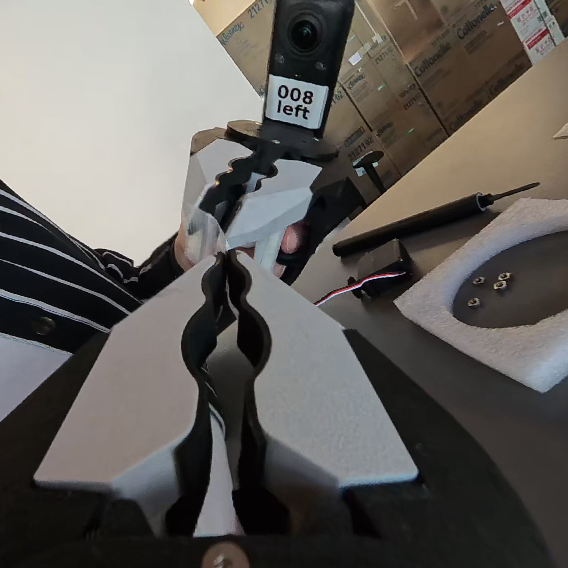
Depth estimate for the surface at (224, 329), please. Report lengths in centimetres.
50.3 centimetres
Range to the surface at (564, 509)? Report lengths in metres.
0.163 metres
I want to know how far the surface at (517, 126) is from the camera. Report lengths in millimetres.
438 millimetres
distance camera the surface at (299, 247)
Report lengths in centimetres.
24.9 centimetres
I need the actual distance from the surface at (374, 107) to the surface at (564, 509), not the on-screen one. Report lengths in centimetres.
282.5 centimetres
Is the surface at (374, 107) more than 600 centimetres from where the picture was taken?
nope
